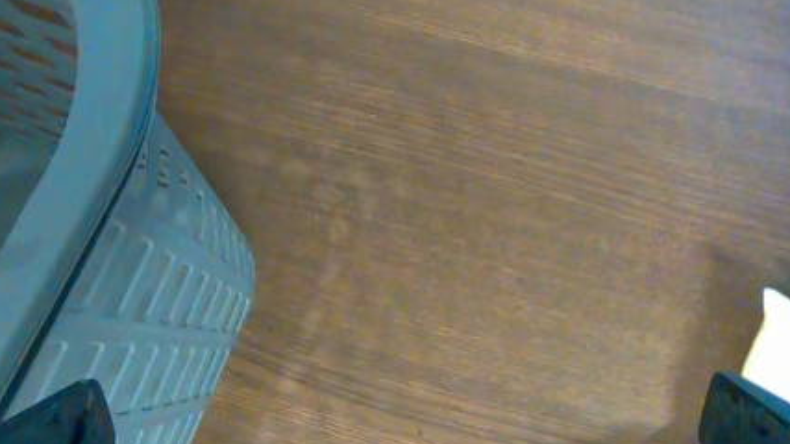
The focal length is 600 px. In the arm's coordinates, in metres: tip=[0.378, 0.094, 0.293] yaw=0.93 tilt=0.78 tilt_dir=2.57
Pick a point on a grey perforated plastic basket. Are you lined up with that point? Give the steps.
Grey perforated plastic basket: at (36, 259)
Spot straight below the gripper: (437, 400)
Offset right in the image ≈ -0.084 m
Offset up in the image ≈ 0.029 m
Image right, in the arm's axes = (cos(yaw), sin(yaw)) = (cos(0.93), sin(0.93)) = (0.598, 0.802)
Image up, in the arm's axes = (-sin(yaw), cos(yaw)) = (-0.802, 0.598)
Move = offset right * image right + offset up * image up = -0.084 * (0.598, 0.802) + 0.029 * (-0.802, 0.598) = (-0.073, -0.050) m
New position = tip + move = (0.378, 0.094) + (-0.073, -0.050) = (0.305, 0.044) m
Distance to move = sqrt((-0.073)^2 + (-0.050)^2) = 0.088 m
Lined up (within 0.02 m)? 0.088 >= 0.02, so no
